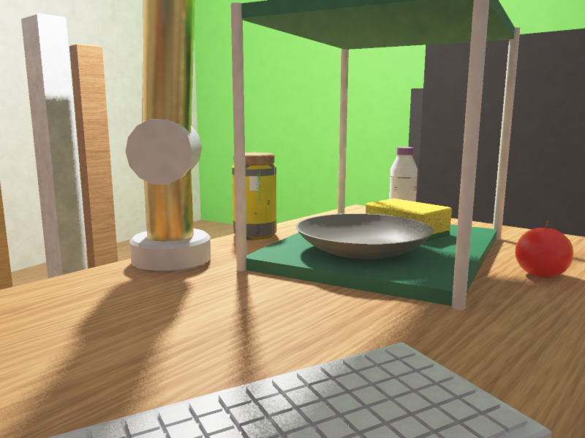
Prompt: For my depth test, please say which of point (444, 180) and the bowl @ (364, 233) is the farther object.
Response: Point (444, 180)

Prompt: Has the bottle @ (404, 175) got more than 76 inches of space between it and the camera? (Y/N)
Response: N

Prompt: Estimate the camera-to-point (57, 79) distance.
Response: 73.1 inches

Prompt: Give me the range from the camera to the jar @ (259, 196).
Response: 29.7 inches

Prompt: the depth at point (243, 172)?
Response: 23.5 inches

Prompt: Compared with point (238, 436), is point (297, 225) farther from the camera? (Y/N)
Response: Y

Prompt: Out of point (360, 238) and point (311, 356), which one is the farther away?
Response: Point (360, 238)

